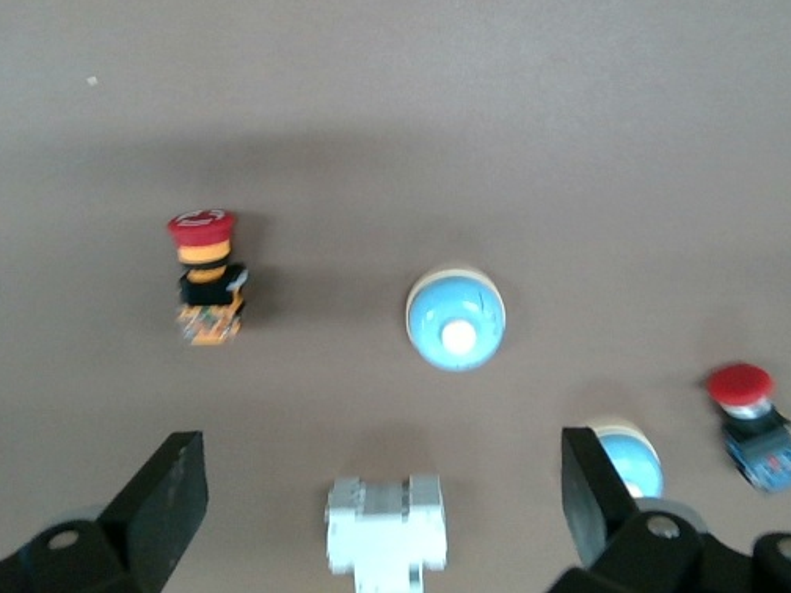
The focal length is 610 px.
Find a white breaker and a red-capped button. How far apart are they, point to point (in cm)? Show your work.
White breaker: at (383, 538), depth ≈ 39.1 cm
Red-capped button: at (203, 275), depth ≈ 36.4 cm
Difference in the image plane ≈ 20.4 cm
Depth difference = 39.1 - 36.4 = 2.7 cm
Straight-line distance = √(difference in the image plane² + depth difference²) = √(20.4² + 2.7²) = 20.6 cm
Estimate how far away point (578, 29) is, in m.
0.37
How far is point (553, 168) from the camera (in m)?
0.38
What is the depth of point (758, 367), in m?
0.40
